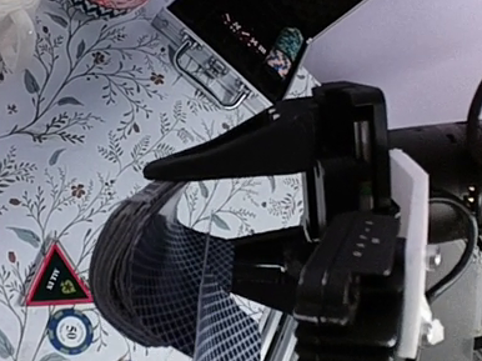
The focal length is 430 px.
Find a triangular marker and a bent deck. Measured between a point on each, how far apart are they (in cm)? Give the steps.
Triangular marker: pixel (58, 277), depth ≈ 34.4 cm
Bent deck: pixel (150, 275), depth ≈ 14.5 cm
Offset in the image plane ≈ 11.3 cm
Depth offset = 34.4 − 14.5 = 19.9 cm
Straight-line distance = √(offset in the image plane² + depth offset²) = √(11.3² + 19.9²) = 22.9 cm
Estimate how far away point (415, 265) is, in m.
0.09
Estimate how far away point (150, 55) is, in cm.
50.5
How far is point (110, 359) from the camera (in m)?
0.34
